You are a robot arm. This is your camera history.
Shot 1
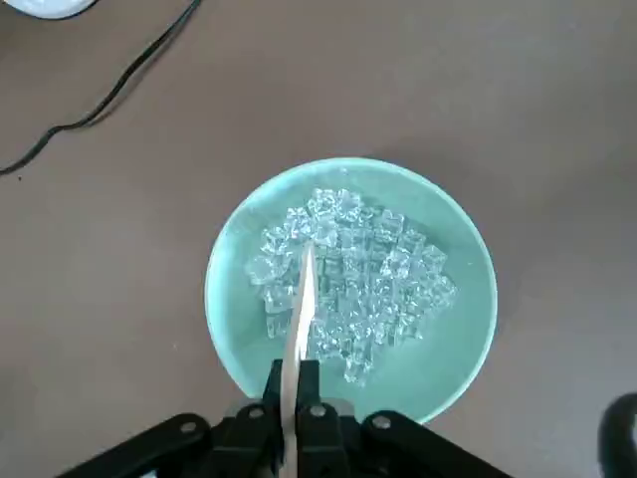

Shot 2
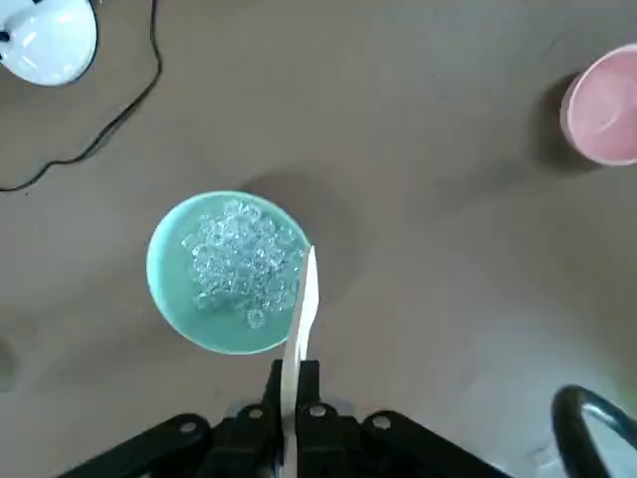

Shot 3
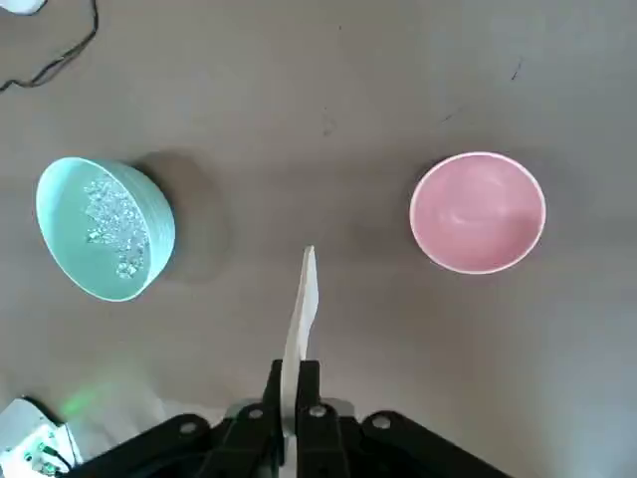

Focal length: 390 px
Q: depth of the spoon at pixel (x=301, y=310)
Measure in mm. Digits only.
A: 189
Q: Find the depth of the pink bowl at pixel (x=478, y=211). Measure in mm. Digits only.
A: 406
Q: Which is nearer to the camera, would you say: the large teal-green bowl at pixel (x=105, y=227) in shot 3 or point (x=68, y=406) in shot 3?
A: large teal-green bowl at pixel (x=105, y=227) in shot 3
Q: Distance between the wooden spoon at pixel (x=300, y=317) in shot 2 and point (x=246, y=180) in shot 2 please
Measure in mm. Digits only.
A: 368
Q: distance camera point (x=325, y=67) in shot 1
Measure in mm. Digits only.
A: 330
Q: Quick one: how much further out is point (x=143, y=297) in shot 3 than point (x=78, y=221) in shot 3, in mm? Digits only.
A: 90
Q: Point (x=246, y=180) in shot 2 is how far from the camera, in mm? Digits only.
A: 504
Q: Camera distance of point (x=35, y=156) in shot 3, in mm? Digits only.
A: 630
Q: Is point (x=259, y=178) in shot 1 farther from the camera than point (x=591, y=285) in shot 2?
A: No.
